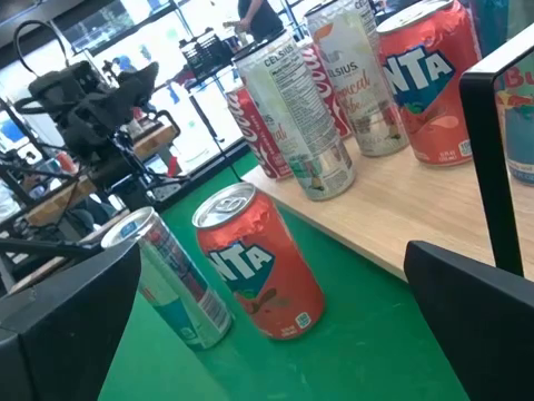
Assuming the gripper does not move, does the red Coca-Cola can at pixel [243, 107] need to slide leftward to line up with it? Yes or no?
No.
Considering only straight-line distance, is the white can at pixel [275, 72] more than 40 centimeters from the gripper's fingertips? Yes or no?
No.
